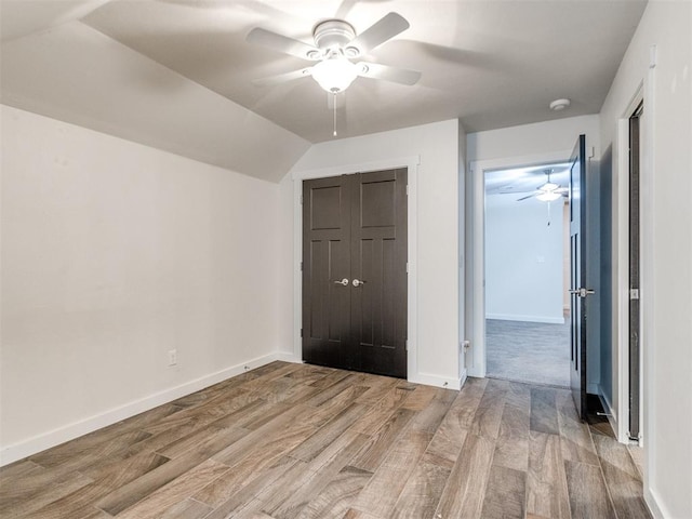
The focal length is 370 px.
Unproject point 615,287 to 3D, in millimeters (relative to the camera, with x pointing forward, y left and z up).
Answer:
(2576, -1856, -190)

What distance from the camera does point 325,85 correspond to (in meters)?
2.04

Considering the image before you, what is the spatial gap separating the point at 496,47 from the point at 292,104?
1586mm

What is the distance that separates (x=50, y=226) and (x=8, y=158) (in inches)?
16.8

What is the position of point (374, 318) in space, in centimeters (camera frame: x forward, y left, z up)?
(376, -29, -59)

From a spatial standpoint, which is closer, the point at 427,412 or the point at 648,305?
the point at 648,305

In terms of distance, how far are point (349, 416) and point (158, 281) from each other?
1.83 m

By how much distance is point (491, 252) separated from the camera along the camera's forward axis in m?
7.76

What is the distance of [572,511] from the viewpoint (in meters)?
1.71

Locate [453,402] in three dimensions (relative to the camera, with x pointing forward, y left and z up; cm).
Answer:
(304, -87, -116)

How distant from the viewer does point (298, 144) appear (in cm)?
399

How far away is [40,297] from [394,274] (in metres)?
2.71

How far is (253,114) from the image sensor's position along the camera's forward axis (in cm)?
326

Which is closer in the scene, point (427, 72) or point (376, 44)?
point (376, 44)

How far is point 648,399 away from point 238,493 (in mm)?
2026

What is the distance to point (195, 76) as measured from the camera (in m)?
2.56

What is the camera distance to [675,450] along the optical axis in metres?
1.46

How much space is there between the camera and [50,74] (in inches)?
82.7

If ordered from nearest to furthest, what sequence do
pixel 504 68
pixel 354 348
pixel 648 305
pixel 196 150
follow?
1. pixel 648 305
2. pixel 504 68
3. pixel 196 150
4. pixel 354 348

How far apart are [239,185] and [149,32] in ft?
5.93

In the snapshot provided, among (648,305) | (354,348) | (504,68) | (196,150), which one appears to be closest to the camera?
(648,305)

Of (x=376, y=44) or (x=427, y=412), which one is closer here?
(x=376, y=44)

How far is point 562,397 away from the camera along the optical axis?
315 cm
